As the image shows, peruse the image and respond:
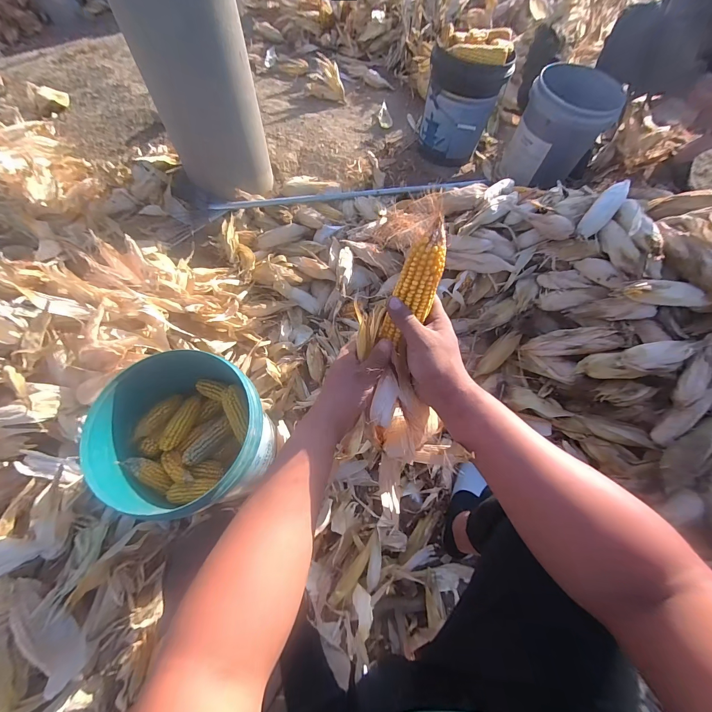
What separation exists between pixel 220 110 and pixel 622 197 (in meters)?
1.26

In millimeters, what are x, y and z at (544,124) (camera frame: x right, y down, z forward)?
(729, -897, 1234)

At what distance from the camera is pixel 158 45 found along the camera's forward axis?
0.92 metres

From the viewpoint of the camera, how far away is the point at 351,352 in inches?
16.02

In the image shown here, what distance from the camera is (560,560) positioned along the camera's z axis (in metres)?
0.31

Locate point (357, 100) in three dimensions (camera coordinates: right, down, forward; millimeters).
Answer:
(8, -1413, 1763)

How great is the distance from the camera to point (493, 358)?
0.93 m

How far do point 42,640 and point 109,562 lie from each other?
16.3cm

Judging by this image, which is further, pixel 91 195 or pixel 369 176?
pixel 369 176

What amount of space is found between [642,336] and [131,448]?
122.8 centimetres

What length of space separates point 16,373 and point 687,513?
157.8 centimetres

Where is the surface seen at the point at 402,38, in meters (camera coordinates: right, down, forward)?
(0.279, -1.885, 1.894)

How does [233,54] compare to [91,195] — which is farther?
[91,195]

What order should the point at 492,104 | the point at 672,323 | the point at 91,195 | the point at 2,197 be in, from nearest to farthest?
the point at 672,323 → the point at 2,197 → the point at 91,195 → the point at 492,104

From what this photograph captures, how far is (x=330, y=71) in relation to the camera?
169.1 cm

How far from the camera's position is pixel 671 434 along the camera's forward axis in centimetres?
75.0

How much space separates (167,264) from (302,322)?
474 mm

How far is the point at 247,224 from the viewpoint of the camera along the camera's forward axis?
1246mm

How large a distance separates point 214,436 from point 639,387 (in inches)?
38.70

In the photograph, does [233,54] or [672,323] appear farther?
[233,54]

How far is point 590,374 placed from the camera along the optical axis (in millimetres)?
780

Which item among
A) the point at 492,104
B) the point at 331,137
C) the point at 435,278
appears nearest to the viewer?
the point at 435,278

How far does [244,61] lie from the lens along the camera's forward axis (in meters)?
0.99
